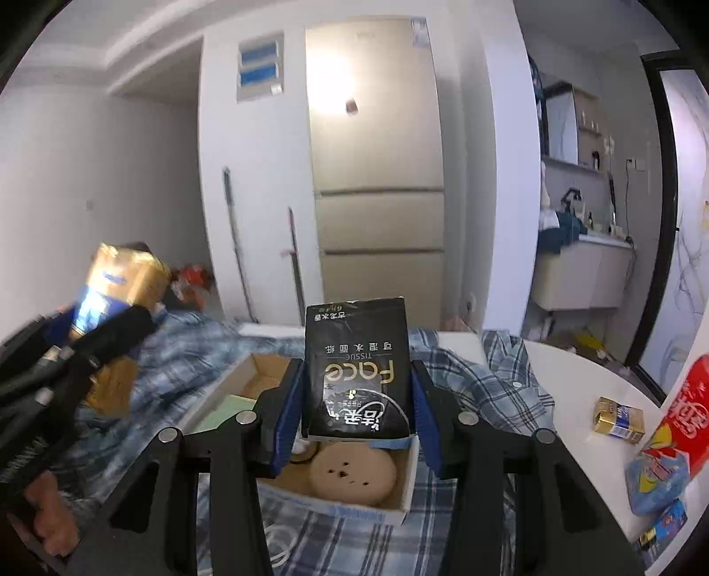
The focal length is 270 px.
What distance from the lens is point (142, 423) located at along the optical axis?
9.82 inches

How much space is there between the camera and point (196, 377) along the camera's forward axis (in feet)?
1.146

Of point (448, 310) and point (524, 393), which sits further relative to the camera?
point (448, 310)

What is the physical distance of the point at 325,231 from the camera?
1107 mm

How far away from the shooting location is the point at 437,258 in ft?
3.550

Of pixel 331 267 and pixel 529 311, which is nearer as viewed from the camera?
pixel 331 267

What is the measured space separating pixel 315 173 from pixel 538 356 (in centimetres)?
99.0

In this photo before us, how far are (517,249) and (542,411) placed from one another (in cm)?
108.3

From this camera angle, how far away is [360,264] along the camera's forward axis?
1.136 metres

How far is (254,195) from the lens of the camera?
1.573m

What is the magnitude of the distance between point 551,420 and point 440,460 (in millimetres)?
288

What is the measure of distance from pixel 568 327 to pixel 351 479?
222.3 cm

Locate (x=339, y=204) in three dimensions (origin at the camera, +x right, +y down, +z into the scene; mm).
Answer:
(-57, -367, 1056)

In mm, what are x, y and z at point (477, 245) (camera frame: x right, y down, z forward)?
(665, -271, 1333)

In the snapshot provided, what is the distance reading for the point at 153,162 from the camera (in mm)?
2170

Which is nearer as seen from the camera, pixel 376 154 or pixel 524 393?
pixel 524 393

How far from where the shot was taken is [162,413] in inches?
11.43

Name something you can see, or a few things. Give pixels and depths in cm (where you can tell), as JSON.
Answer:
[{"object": "blue plaid cloth", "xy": [501, 381], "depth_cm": 28.7}, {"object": "small gold pack", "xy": [618, 419]}, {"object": "black tissue pack", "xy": [357, 368], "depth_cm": 10.9}, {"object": "round tan disc", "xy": [352, 472], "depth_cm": 21.8}, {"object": "white table", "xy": [576, 381], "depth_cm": 30.4}, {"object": "red bottle", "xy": [683, 408]}]
